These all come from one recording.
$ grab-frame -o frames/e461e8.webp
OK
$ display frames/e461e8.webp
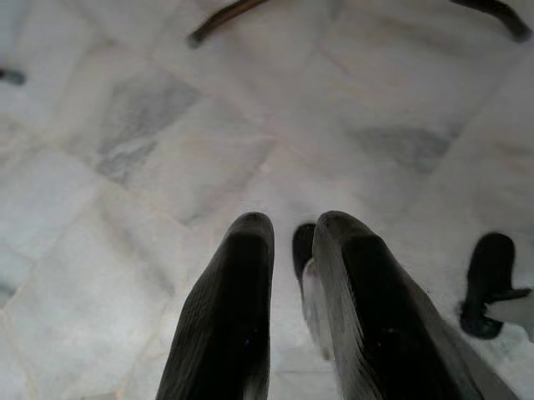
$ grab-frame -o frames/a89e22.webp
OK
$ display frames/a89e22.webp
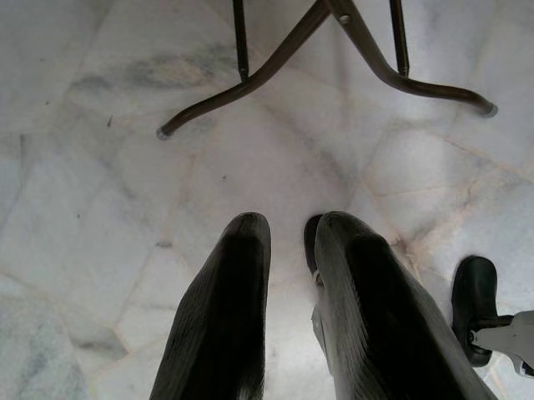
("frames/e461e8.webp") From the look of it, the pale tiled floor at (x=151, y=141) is 70.1 centimeters from the camera.
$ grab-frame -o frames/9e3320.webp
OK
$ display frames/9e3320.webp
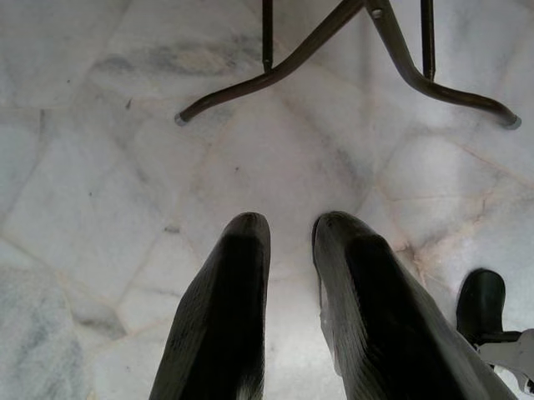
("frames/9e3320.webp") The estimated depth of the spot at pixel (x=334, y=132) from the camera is 68.0 centimeters.
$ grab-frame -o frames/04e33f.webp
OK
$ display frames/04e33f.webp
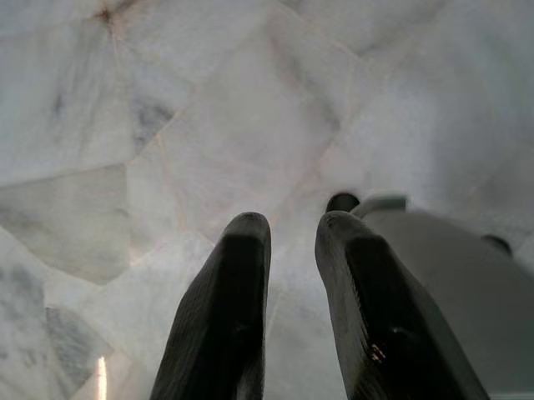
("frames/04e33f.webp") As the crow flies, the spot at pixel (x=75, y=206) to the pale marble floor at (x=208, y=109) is 38.6 centimeters.
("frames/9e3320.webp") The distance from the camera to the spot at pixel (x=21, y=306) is 73.1 centimeters.
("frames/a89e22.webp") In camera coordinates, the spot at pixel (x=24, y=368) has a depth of 71.7 centimeters.
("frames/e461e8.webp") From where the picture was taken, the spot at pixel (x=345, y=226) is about 8.1 centimeters away.
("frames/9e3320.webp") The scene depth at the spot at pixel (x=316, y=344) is 65.5 centimeters.
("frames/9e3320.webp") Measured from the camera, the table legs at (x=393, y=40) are 38.5 centimeters away.
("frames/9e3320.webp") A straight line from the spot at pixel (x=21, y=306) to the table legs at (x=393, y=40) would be 86.6 centimeters long.
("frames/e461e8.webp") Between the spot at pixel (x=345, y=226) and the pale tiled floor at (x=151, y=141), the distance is 68.4 centimeters.
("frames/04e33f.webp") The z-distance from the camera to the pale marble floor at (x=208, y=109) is 69.9 centimeters.
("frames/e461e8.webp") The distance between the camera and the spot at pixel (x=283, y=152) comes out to 67.8 centimeters.
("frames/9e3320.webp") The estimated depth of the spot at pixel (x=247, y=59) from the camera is 70.8 centimeters.
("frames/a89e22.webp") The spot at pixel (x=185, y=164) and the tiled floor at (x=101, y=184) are 19.2 centimeters apart.
